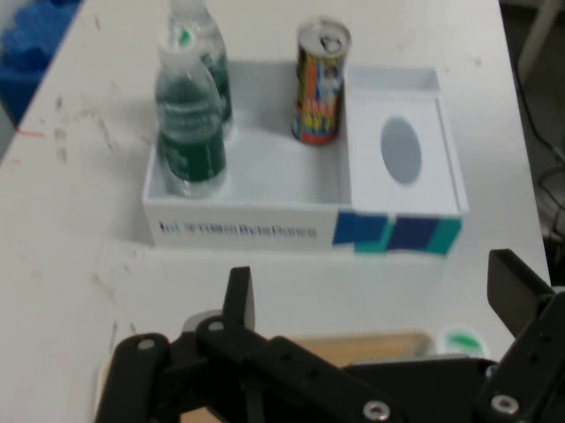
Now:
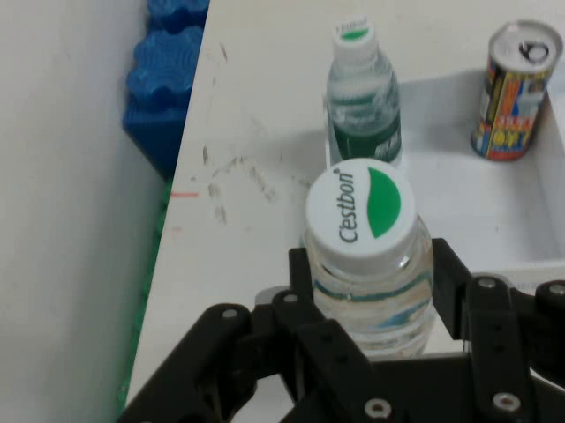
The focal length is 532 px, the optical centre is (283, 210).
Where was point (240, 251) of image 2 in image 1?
[72, 186]
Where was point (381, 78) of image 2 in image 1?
[207, 40]
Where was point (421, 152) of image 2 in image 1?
[250, 129]
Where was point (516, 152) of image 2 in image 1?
[323, 137]
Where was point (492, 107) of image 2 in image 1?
[300, 91]
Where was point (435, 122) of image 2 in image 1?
[266, 107]
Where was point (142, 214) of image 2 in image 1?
out of view
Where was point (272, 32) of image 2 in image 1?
[146, 16]
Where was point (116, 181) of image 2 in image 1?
out of view
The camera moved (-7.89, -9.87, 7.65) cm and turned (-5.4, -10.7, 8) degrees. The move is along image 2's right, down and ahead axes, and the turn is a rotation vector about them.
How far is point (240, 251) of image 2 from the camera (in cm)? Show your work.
Match in image 1: (72, 186)
Lens distortion: small
Without the rotation = (72, 186) rotated by (5.4, 10.7, -8) degrees = (174, 160)
Shift in y = 160 - 251 = -91 px
Pixels from centre = 160 - 210 = -50 px
Depth = (focal length * move down - pixels from centre * move ahead) / shift = (532 * (-9.87) - (-50) * 7.65) / (-91) = (-5250.84 - (-382.5)) / (-91) = -4868.34 / (-91) = 53.5 cm
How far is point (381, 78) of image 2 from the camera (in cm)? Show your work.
Match in image 1: (207, 40)
Lens distortion: small
Without the rotation = (207, 40) rotated by (5.4, 10.7, -8) degrees = (279, -9)
Shift in x = 279 - 381 = -102 px
Pixels from centre = 279 - 283 = -4 px
Depth = (focal length * move right - pixels from centre * move ahead) / shift = (532 * (-7.89) - (-4) * 7.65) / (-102) = (-4197.48 - (-30.6)) / (-102) = -4166.88 / (-102) = 40.9 cm
